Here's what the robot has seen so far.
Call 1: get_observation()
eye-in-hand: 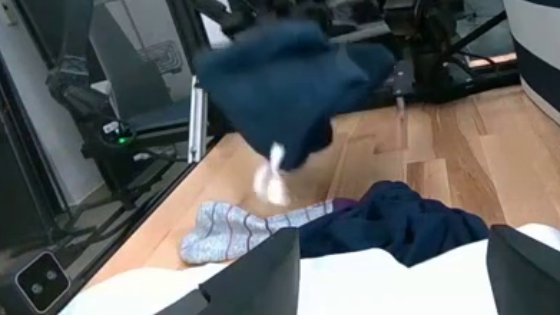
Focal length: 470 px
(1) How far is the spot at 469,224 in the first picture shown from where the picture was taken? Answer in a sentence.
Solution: It's about 31.9 cm away.
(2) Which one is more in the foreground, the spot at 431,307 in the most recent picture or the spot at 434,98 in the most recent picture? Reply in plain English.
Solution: Looks like the spot at 431,307 in the most recent picture.
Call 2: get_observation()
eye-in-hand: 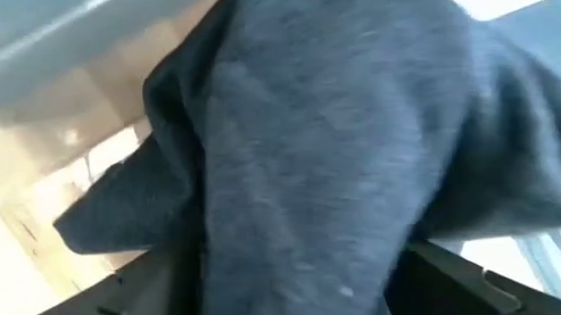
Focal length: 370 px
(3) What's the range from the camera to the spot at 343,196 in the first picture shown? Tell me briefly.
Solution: About 49.6 cm from the camera.
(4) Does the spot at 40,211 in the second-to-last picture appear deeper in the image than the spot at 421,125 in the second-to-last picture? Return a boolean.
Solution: True
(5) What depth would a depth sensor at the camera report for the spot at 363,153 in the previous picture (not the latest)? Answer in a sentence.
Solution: Its depth is about 59.0 cm.
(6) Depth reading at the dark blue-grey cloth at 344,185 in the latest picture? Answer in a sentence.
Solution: That's 7.5 cm.
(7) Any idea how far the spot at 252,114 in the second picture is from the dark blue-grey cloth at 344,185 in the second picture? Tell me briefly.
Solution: Around 2.5 cm, point to point.
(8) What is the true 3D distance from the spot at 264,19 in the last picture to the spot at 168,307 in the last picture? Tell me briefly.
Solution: Best guess: 6.6 cm.
